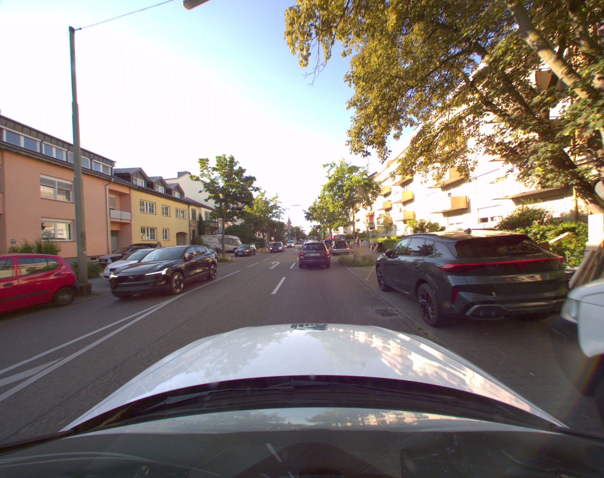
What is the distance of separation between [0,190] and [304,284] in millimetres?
20040

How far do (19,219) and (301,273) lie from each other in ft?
61.2

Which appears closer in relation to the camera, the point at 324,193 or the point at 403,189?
the point at 324,193

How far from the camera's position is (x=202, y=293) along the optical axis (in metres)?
6.94

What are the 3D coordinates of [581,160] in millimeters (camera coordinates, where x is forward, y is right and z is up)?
(11556, 14063, 3884)

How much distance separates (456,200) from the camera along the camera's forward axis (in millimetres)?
20254

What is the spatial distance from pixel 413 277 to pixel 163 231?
32.0m

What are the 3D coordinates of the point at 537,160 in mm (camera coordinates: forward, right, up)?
(4997, 5112, 1689)

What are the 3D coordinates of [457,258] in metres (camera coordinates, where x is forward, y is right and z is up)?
(3.37, 2.26, -0.30)

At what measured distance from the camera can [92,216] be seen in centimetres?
1931

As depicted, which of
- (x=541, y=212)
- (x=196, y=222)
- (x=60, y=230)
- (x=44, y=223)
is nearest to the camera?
(x=541, y=212)

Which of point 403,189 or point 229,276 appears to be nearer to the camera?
point 229,276

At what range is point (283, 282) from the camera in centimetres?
833

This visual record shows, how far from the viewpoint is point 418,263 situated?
163 inches

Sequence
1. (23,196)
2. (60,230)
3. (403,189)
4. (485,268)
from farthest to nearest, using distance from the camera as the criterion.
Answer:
(403,189), (60,230), (23,196), (485,268)

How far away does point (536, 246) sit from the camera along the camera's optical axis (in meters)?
3.35

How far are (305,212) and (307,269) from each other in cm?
3513

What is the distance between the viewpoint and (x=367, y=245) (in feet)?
85.5

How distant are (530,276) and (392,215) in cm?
3327

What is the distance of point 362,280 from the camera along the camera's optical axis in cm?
844

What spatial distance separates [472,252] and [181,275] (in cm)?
785

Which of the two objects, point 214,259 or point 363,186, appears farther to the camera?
point 363,186

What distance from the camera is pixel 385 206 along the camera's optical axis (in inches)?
1532
